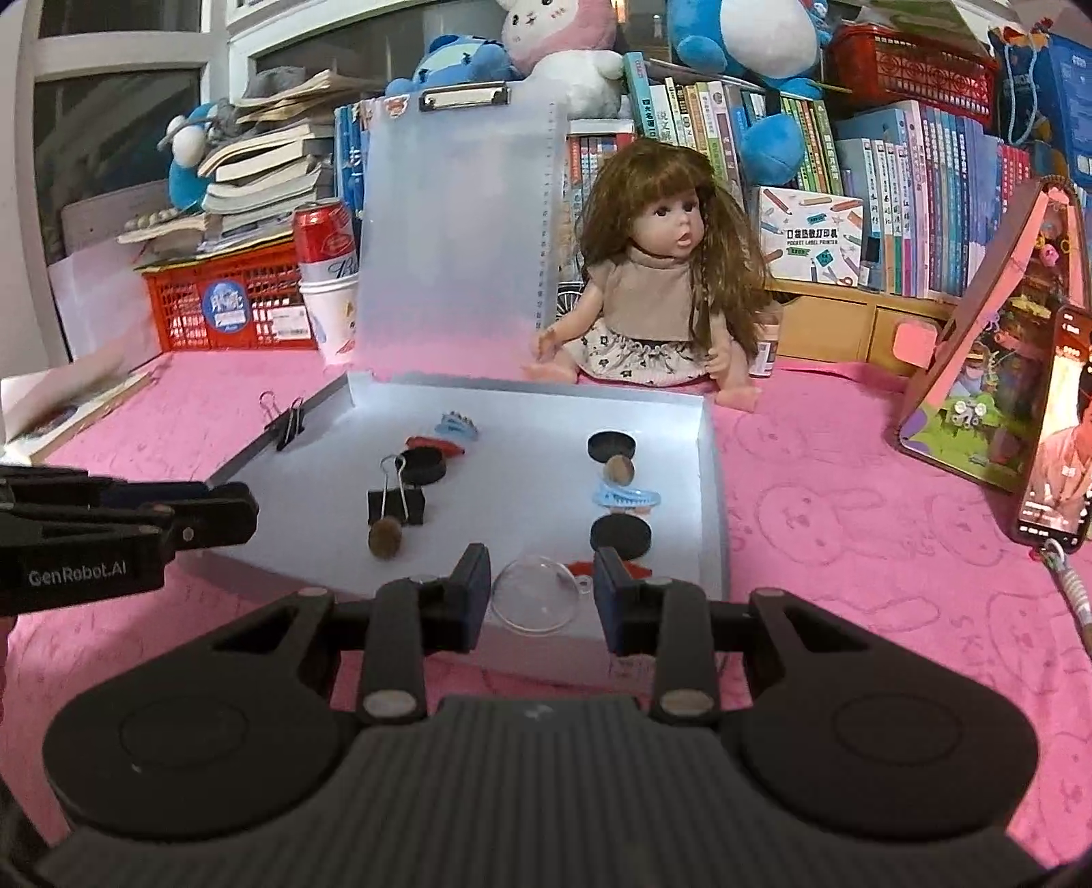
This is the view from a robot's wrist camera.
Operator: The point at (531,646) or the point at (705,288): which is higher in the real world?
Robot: point at (705,288)
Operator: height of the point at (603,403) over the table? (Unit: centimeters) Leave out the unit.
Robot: 2.3
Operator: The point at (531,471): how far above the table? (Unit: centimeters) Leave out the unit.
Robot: 0.0
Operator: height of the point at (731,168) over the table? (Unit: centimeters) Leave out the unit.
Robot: 20.2
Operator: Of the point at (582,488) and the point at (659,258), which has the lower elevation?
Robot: point at (582,488)
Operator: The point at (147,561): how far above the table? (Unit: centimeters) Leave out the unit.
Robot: 10.1
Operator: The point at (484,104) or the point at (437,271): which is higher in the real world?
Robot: point at (484,104)
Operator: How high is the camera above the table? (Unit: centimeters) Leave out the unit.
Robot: 18.9
